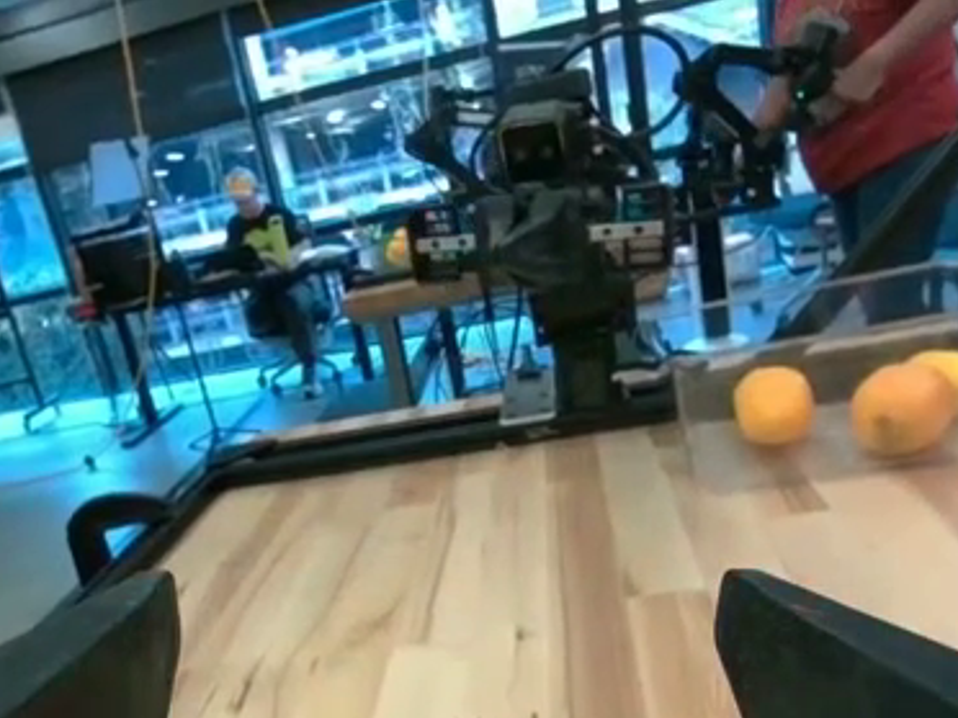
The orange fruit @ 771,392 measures 4.9 cm across.
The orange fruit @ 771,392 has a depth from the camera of 54.9 cm.
